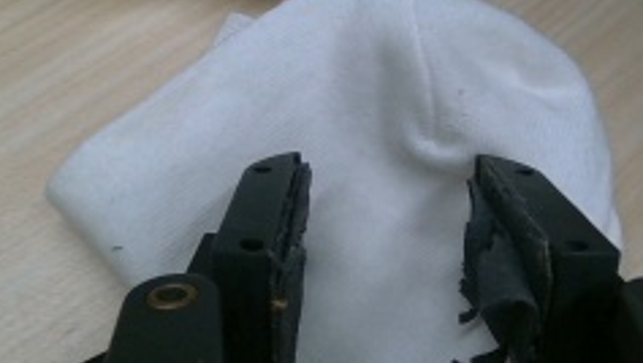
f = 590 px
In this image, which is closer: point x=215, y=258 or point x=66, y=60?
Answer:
point x=215, y=258
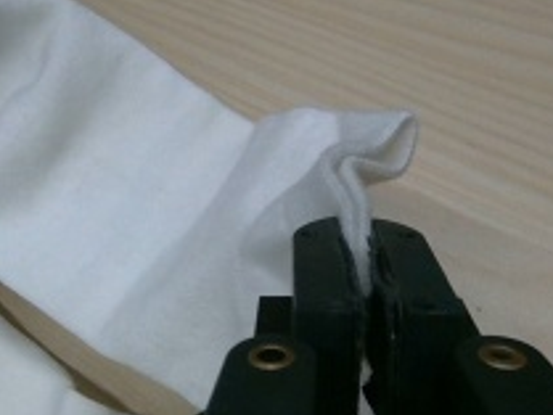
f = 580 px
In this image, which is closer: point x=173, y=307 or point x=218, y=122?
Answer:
point x=173, y=307
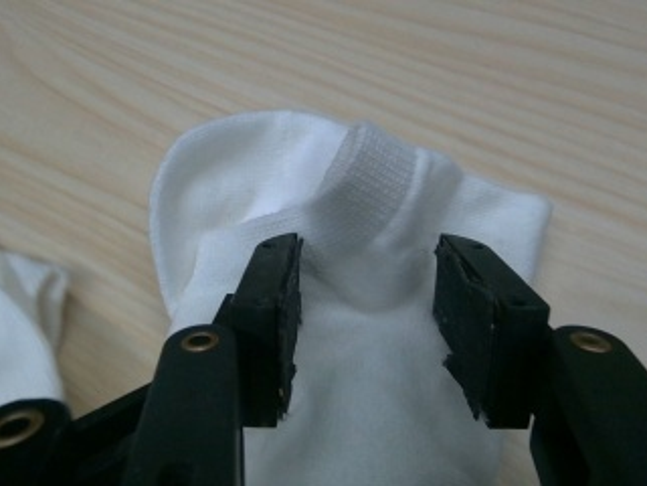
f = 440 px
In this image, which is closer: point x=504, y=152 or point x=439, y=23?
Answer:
point x=504, y=152
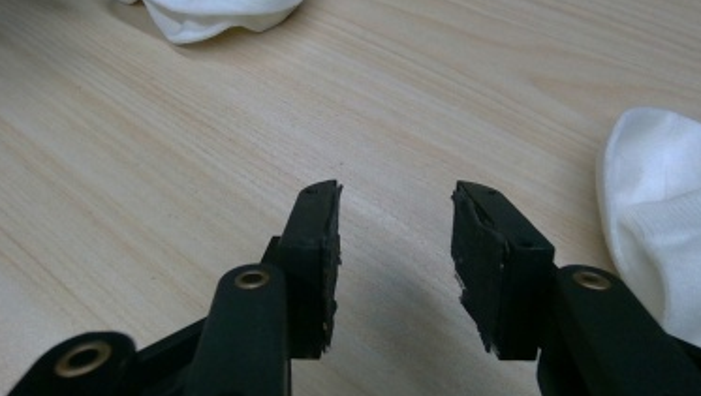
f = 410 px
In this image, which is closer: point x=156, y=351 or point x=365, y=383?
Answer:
point x=156, y=351
